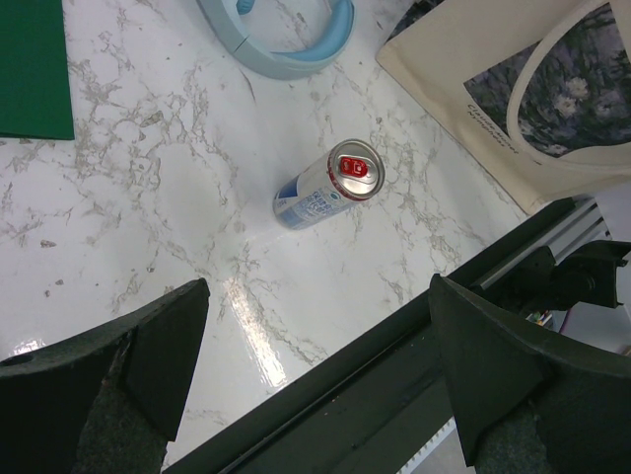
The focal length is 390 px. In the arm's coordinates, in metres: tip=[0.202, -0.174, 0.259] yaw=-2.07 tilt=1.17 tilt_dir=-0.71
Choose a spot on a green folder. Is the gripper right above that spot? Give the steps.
Green folder: pixel (35, 111)
Where the gripper would land: (199, 314)
Gap right in the image ≈ -0.151 m
Gap up in the image ≈ 0.164 m
Image right, in the arm's axes = (cos(yaw), sin(yaw)) = (cos(-2.07), sin(-2.07)) = (-0.479, -0.878)
Image up, in the arm's axes = (-sin(yaw), cos(yaw)) = (0.878, -0.479)
Move = gap right · image right + gap up · image up = -0.151 · (-0.479, -0.878) + 0.164 · (0.878, -0.479) = (0.216, 0.054) m
New position = tip + move = (0.202, -0.174) + (0.216, 0.054) = (0.418, -0.120) m
Distance to move = √(0.216² + 0.054²) = 0.223 m
Lined up (within 0.02 m)? 0.223 ≥ 0.02, so no
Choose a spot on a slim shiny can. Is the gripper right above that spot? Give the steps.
Slim shiny can: pixel (347, 177)
Where the gripper would land: (199, 314)
Gap right in the image ≈ 0.084 m
Gap up in the image ≈ 0.104 m
Image right, in the arm's axes = (cos(yaw), sin(yaw)) = (cos(-2.07), sin(-2.07)) = (-0.479, -0.878)
Image up, in the arm's axes = (-sin(yaw), cos(yaw)) = (0.878, -0.479)
Move = gap right · image right + gap up · image up = 0.084 · (-0.479, -0.878) + 0.104 · (0.878, -0.479) = (0.051, -0.124) m
New position = tip + move = (0.202, -0.174) + (0.051, -0.124) = (0.253, -0.298) m
Distance to move = √(0.051² + (-0.124)²) = 0.134 m
Lined up (within 0.02 m)? 0.134 ≥ 0.02, so no
